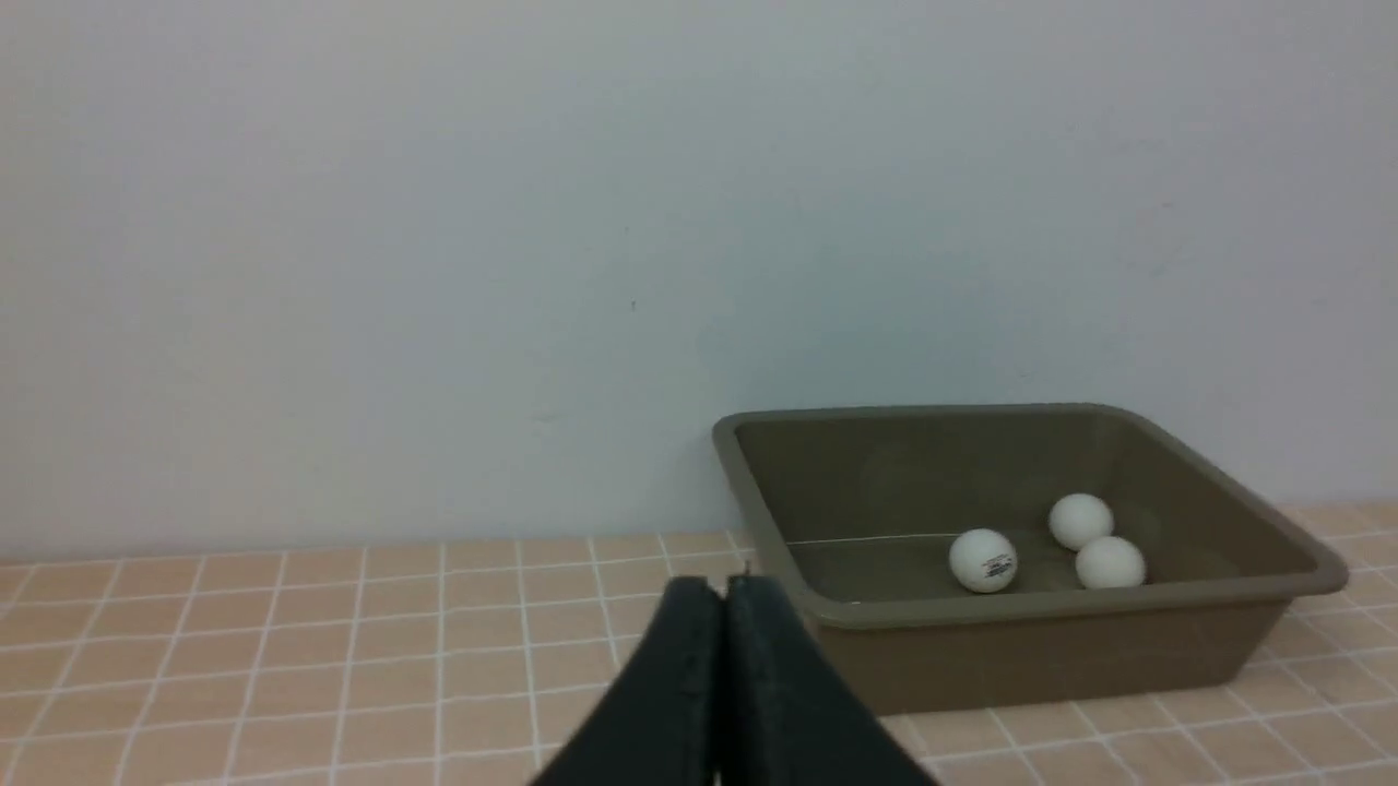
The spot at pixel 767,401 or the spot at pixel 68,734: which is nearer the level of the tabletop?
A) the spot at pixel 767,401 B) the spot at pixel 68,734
B) the spot at pixel 68,734

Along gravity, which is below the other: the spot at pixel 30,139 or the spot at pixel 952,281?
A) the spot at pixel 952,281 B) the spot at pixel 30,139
A) the spot at pixel 952,281

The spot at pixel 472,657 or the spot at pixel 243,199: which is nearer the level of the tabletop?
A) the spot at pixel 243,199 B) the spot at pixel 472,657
B) the spot at pixel 472,657

